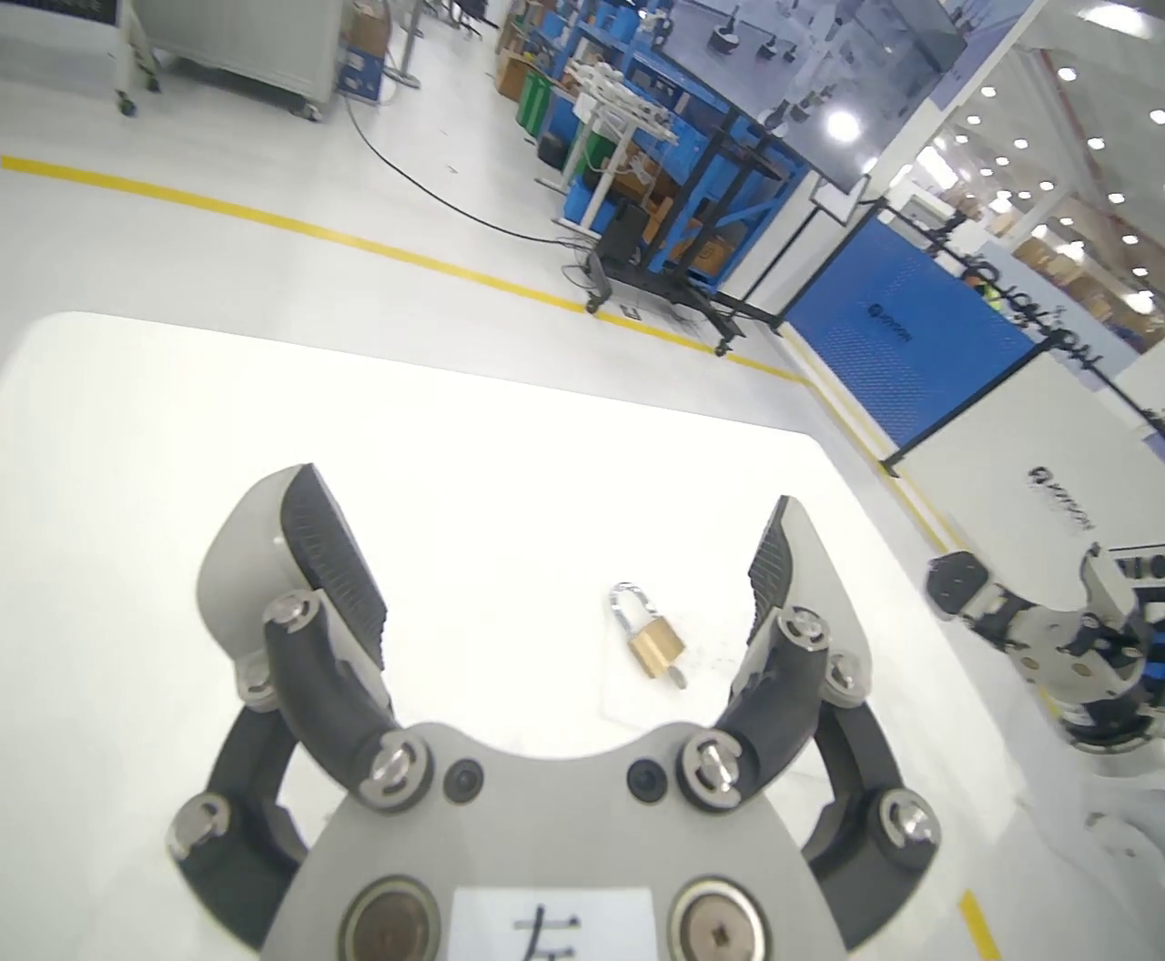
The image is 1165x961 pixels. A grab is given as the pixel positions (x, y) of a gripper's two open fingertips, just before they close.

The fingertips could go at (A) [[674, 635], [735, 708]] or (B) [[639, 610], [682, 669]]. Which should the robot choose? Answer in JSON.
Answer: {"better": "B", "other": "slips"}

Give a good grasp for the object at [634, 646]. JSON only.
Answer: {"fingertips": [[630, 608], [677, 686]]}

